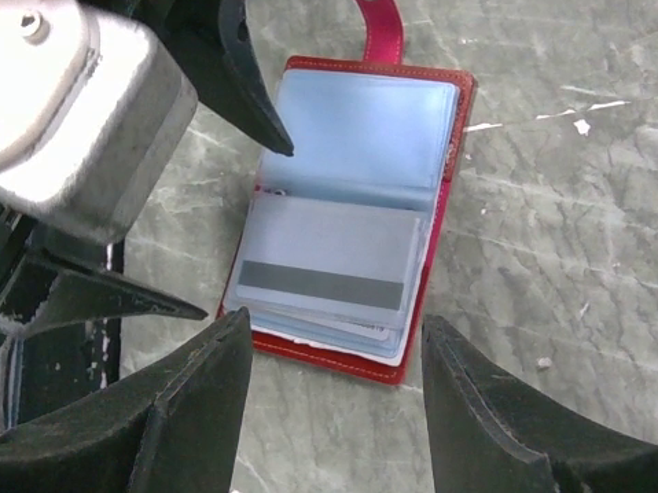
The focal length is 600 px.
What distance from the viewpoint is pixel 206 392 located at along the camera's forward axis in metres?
0.106

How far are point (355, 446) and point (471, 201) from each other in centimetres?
12.9

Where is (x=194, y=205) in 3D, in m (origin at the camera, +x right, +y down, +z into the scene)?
(-0.076, -0.023, 0.341)

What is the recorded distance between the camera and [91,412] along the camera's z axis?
8.6 centimetres

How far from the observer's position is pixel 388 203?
290 mm

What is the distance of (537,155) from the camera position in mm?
279

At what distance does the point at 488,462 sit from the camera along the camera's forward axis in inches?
2.76

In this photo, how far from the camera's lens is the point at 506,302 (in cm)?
26.9

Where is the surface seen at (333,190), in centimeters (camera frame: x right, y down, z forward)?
(0.2, -2.8, 30.2)

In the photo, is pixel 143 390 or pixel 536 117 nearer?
pixel 143 390

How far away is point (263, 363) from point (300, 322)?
0.110ft

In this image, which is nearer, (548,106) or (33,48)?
(33,48)

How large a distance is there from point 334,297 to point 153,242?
0.122m

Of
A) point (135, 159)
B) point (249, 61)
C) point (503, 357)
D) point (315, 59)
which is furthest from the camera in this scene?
point (315, 59)

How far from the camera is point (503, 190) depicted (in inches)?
11.08

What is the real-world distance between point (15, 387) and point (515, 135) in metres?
0.311

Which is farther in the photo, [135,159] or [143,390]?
[135,159]

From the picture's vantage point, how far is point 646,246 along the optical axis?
25.4 cm

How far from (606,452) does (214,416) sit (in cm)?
7.2

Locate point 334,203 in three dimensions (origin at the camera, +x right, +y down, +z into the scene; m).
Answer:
(0.003, -0.021, 0.298)

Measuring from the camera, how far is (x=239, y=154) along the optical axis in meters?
0.338

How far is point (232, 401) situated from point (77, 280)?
0.086 metres

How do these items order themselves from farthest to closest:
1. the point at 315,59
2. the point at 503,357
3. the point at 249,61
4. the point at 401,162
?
the point at 315,59 → the point at 401,162 → the point at 503,357 → the point at 249,61
